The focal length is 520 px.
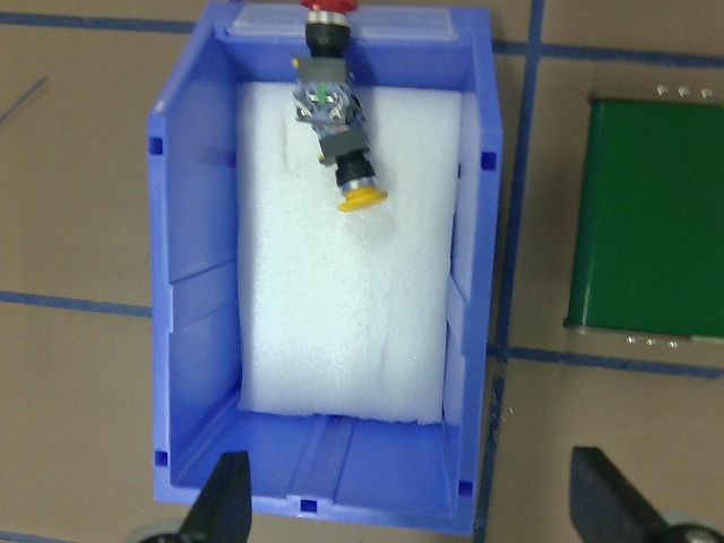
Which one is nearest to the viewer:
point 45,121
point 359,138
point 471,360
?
point 471,360

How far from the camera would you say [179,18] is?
1.410 ft

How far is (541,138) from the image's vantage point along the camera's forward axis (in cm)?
41.8

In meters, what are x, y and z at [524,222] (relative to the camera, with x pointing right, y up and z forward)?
(0.130, 0.042, 0.428)

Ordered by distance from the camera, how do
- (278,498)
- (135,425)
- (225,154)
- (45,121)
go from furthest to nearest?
(135,425) > (45,121) > (225,154) > (278,498)

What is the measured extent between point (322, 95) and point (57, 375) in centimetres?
36.0

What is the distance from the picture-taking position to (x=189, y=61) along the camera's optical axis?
338 millimetres

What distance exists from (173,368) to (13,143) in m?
0.284

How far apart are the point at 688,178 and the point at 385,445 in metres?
0.283

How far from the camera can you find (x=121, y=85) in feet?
1.448

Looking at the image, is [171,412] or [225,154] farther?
[225,154]

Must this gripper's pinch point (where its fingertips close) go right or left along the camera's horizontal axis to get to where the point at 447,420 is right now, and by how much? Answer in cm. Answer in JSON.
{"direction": "right", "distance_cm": 4.9}

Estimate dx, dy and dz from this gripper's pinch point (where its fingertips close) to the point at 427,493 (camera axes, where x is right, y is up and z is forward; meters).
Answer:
(0.028, -0.086, 0.182)

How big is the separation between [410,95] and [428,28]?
51 millimetres

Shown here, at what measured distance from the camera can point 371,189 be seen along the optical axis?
0.377 m

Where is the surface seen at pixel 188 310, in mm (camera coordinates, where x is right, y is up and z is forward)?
(-116, -24, 345)

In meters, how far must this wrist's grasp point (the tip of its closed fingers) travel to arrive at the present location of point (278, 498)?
0.200

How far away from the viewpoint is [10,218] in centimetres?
46.7

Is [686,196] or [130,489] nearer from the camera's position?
[686,196]

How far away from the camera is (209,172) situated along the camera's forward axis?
14.58 inches

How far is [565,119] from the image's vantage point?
1.359ft

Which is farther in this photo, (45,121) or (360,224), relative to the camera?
(45,121)

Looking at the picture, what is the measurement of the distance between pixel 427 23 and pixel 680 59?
20.4 cm

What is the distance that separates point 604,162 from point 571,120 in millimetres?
77

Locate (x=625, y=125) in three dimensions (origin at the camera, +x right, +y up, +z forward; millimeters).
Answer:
(172, 98, 347)

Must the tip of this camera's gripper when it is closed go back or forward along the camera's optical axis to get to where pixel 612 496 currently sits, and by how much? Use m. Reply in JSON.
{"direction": "back", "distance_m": 0.041}

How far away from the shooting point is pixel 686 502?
449mm
